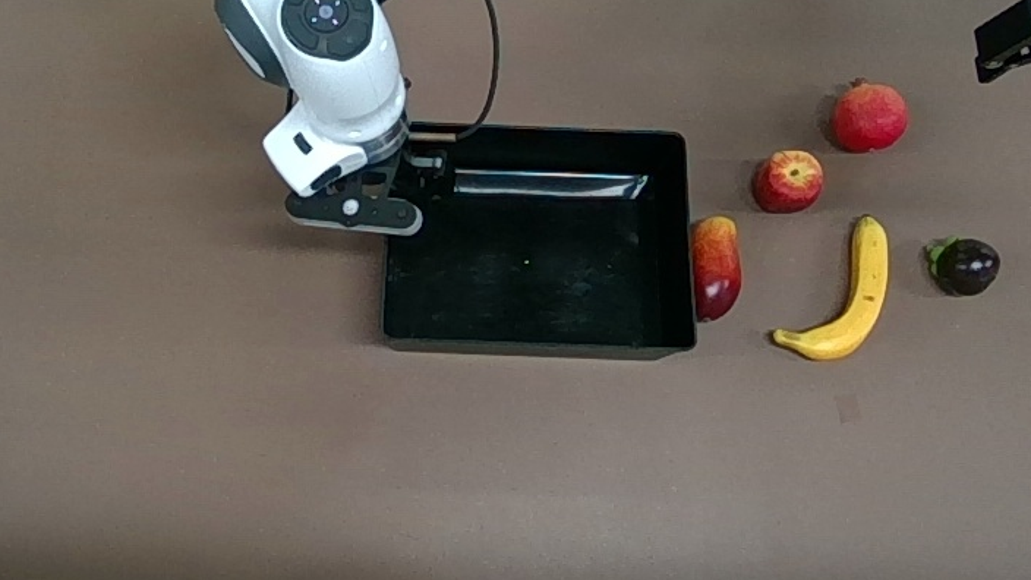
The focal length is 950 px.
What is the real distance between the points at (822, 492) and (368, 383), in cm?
49.7
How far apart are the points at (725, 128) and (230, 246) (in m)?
0.608
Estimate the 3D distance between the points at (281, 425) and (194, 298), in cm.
17.7
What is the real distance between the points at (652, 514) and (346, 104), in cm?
57.7
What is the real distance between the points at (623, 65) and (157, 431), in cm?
70.1
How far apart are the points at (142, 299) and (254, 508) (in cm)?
26.6
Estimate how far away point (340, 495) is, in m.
1.013
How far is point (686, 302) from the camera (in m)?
1.020
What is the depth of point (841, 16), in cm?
119.7
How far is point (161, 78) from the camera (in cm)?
117.8
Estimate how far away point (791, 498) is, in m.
1.012
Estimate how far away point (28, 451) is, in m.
1.028
